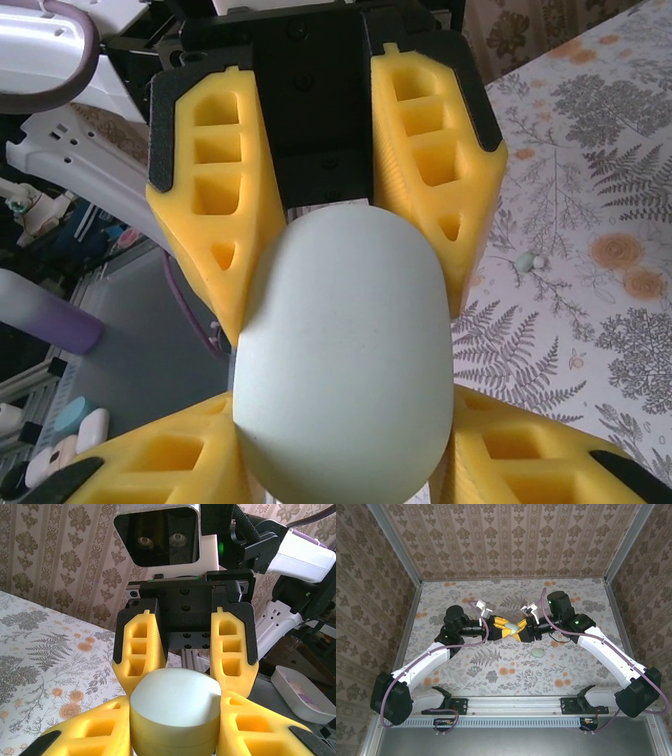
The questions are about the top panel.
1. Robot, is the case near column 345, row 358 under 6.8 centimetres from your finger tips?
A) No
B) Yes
B
